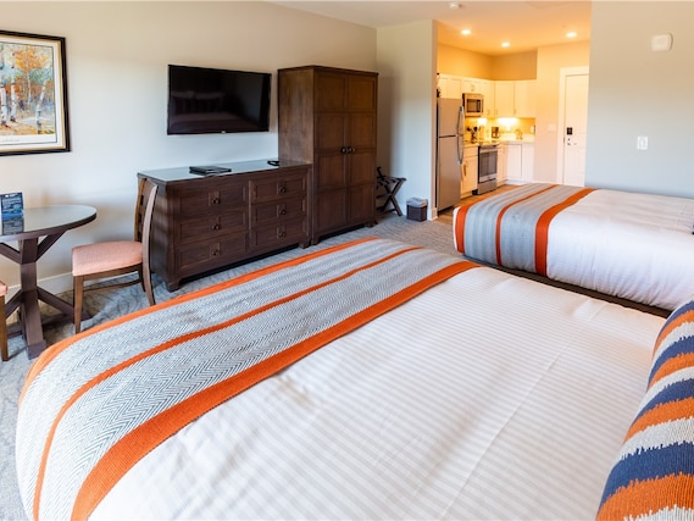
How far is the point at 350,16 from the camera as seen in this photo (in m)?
5.58

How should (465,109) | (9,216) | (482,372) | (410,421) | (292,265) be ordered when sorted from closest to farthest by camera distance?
(410,421)
(482,372)
(292,265)
(9,216)
(465,109)

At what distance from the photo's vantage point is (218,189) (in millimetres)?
4067

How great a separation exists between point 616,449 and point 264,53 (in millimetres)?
4912

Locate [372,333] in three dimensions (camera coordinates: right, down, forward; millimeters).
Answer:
(80, 230, 1474)

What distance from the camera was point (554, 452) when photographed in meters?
0.97

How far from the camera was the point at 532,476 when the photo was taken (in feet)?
2.97

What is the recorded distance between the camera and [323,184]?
5.13 meters

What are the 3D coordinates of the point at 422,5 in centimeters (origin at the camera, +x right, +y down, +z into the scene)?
(82, -277, 512)

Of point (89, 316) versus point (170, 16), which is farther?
point (170, 16)

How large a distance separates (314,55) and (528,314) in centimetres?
479

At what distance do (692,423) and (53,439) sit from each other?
4.19ft

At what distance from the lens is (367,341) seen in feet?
4.68

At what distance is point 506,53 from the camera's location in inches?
353

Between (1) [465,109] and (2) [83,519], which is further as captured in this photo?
(1) [465,109]

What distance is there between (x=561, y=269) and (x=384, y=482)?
2719 mm

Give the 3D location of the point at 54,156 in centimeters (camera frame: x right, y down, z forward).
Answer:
(-227, -80, 357)

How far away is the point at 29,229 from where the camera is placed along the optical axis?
2754mm

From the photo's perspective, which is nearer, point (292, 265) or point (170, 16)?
point (292, 265)

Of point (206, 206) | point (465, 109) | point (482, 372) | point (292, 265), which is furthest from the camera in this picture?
point (465, 109)

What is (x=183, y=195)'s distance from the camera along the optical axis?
3.80 metres

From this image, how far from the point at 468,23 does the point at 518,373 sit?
6020mm

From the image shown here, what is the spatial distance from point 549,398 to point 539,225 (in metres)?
2.34
